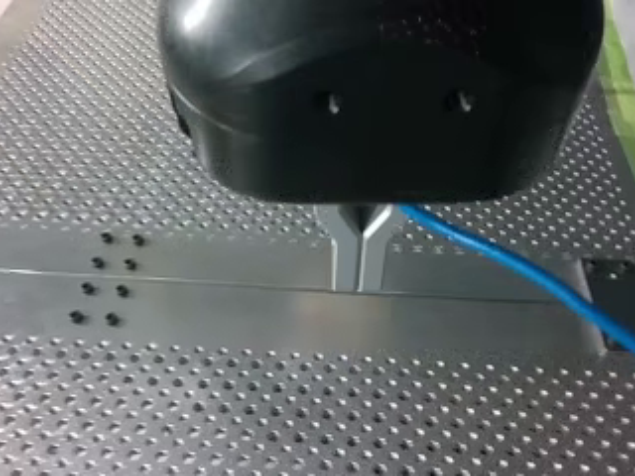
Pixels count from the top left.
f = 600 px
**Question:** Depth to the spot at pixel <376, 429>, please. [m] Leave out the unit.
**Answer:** 0.455

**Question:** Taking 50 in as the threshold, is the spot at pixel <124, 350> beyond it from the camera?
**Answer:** no

